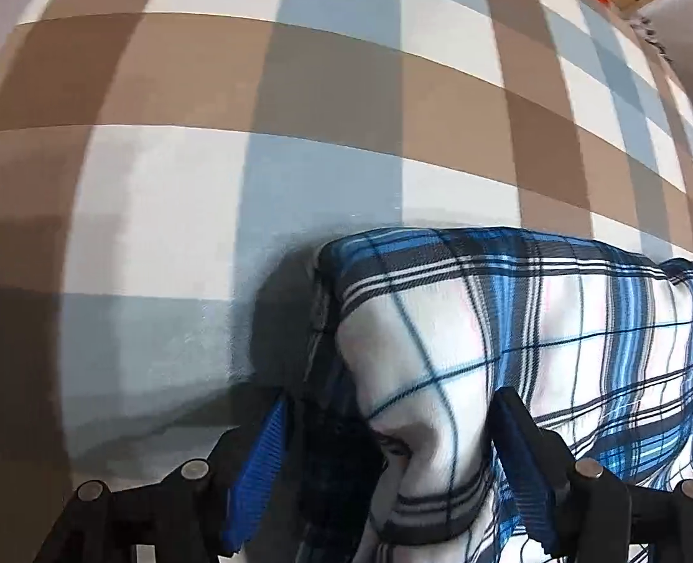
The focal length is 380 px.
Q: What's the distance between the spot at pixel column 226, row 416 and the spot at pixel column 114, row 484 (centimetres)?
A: 5.0 centimetres
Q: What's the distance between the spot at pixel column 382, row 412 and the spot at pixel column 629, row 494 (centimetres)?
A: 6.5 centimetres
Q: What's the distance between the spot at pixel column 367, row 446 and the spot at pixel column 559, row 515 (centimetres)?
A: 6.1 centimetres
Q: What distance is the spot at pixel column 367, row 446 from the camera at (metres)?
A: 0.108 metres
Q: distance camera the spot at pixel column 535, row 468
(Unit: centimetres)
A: 7.5 centimetres
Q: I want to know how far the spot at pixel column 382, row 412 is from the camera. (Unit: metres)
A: 0.095 metres
